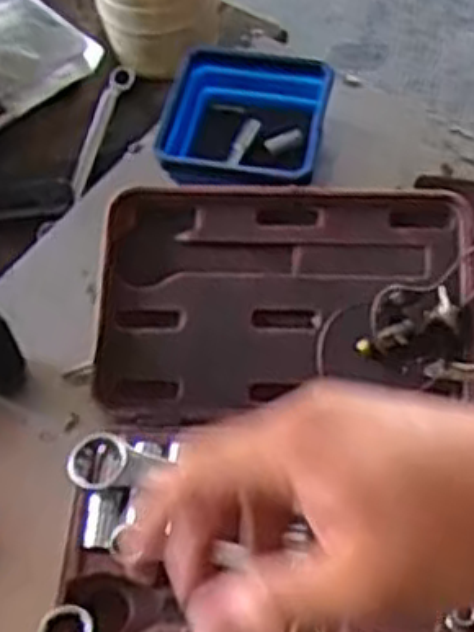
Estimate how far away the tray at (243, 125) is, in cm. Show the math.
Edges: (160, 118), (325, 118)
Physical size ≈ 12.1 cm
Size in the image = 325 − 160 = 165 px
Focal length ≈ 1030 px
Depth = focal length × physical size / size in the image = 1030 × 12.1 / 165 = 75.5 cm
